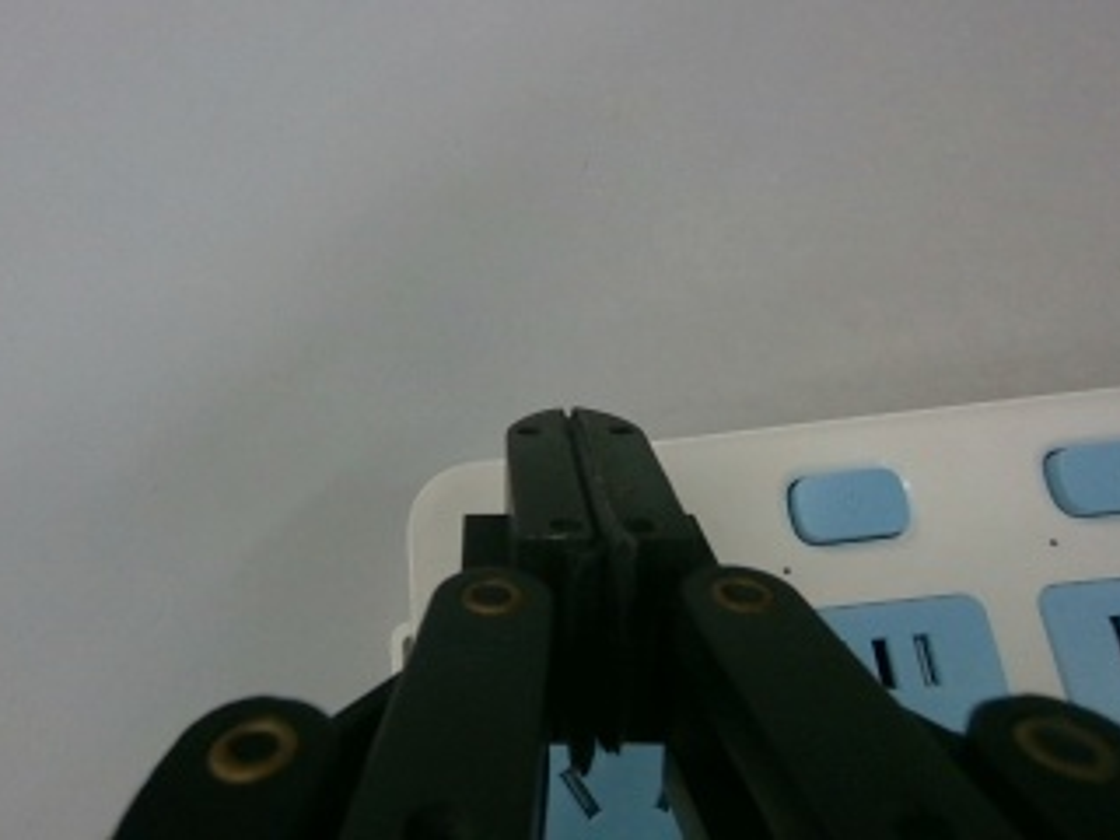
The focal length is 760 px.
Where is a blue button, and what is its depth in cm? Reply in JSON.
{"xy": [1111, 477], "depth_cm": 12.5}
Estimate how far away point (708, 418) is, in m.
0.17
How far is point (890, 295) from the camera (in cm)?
17.3
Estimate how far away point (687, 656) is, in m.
0.07
